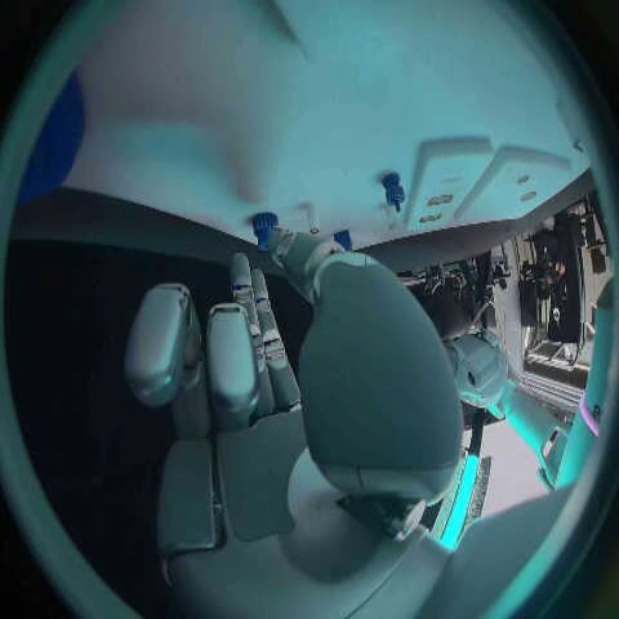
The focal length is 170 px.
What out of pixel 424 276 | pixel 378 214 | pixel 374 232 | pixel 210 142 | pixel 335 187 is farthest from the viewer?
pixel 424 276

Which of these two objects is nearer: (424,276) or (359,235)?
(359,235)

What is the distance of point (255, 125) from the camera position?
6.2 cm

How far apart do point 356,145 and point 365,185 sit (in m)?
0.041

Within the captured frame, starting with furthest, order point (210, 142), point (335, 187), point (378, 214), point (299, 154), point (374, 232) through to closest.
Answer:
point (374, 232) > point (378, 214) > point (335, 187) > point (299, 154) > point (210, 142)

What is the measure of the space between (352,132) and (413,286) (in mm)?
1660

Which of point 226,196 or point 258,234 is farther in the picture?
point 258,234

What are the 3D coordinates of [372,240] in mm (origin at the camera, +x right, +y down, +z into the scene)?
(101, -82, 241)

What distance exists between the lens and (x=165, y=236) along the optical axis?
13.7 centimetres

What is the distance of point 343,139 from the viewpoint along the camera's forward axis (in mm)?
76

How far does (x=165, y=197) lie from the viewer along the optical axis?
0.274 feet

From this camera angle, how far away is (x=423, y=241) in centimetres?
26.8

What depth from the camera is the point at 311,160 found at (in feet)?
0.296

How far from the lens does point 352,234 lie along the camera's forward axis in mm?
212

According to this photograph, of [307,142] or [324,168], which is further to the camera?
[324,168]

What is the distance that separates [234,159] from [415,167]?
12.0cm

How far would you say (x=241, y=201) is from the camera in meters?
0.115

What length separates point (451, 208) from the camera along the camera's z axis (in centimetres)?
13.2

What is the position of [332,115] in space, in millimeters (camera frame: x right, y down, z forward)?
(13, -72, 62)

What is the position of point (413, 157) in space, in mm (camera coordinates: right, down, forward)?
(73, -81, 86)

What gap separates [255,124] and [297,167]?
0.037 meters

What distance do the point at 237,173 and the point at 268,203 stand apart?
3.9cm

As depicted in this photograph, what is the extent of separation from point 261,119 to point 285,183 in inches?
1.91
